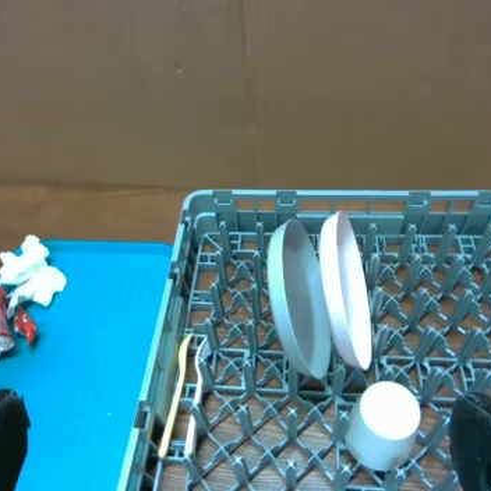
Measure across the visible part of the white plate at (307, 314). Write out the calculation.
Physical span: about 16.4 cm
Edge pixels: (283, 225), (310, 376)
Span in the image = sqrt((310 - 283)^2 + (376 - 225)^2) = 153 px
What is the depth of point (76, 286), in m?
0.715
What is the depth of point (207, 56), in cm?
63.1
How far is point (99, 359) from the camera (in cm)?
63.1
